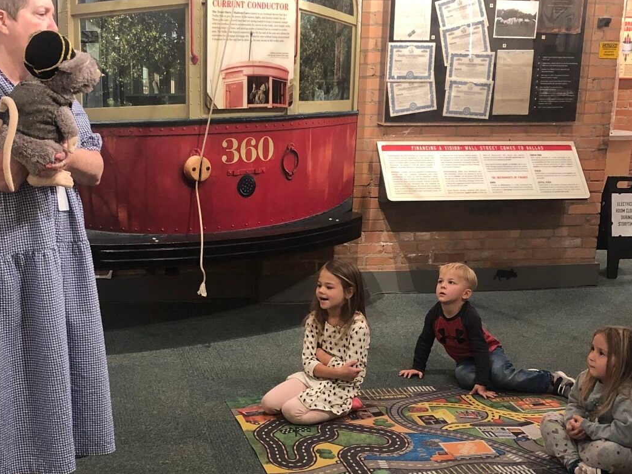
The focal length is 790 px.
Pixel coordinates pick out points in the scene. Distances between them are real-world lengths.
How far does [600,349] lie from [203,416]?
1544 millimetres

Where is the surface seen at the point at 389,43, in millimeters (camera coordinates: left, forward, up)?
(-444, 4847, 1183)

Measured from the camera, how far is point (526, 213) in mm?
5338

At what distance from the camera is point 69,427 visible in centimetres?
222

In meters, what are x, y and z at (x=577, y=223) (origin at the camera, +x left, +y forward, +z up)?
(-1.77, 5.46, 0.09)

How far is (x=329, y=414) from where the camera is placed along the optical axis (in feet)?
10.4

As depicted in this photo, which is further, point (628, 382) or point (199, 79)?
point (199, 79)

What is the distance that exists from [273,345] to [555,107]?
2527mm

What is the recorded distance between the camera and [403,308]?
485cm

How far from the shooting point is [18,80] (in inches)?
82.6

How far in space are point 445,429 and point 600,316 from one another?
203 cm

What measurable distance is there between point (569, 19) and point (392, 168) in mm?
1493

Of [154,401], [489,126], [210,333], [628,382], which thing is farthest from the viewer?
[489,126]

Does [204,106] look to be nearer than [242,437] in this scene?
No

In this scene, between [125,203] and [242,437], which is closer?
[242,437]

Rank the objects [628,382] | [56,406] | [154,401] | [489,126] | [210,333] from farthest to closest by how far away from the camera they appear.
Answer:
[489,126] > [210,333] > [154,401] > [628,382] > [56,406]

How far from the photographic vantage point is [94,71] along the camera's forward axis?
6.66ft

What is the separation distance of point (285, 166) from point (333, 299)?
3.51 feet

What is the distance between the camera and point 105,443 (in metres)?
2.36

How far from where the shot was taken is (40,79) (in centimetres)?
195

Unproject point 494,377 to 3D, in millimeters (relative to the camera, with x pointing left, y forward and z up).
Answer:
(-792, 3576, -629)

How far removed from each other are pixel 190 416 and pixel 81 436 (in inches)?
35.8

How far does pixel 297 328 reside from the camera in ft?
14.4
